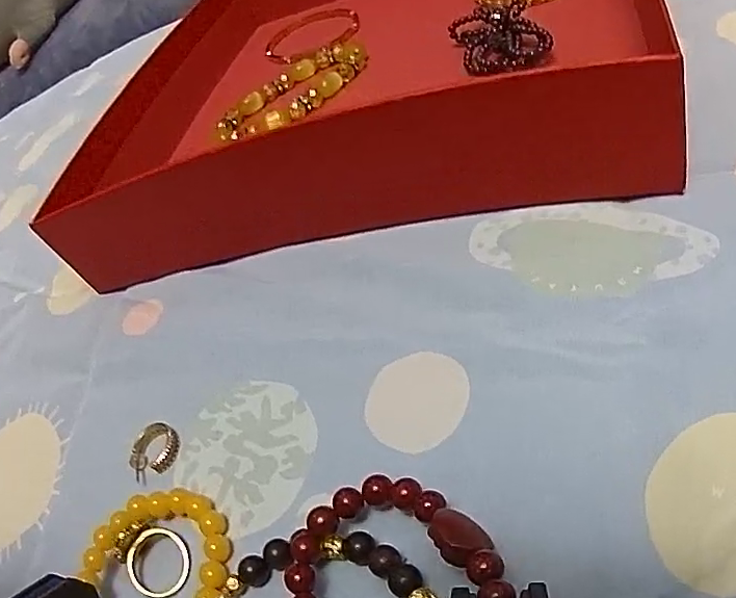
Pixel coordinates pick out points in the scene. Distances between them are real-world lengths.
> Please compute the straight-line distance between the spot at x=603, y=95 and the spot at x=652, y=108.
14 mm
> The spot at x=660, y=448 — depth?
135 mm
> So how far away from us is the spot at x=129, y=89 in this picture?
302 mm
